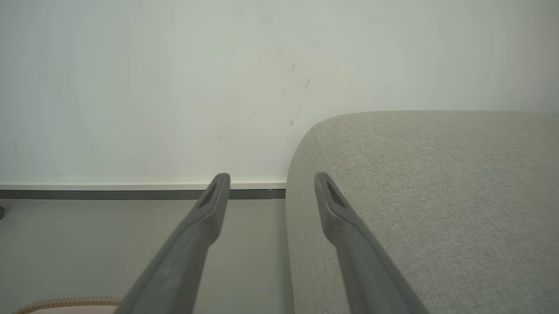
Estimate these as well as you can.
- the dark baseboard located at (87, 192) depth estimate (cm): 61.0
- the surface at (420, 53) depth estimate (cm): 42.2
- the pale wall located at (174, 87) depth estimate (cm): 45.4
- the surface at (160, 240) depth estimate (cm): 52.3
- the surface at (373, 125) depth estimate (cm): 29.3
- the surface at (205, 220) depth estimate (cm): 8.5
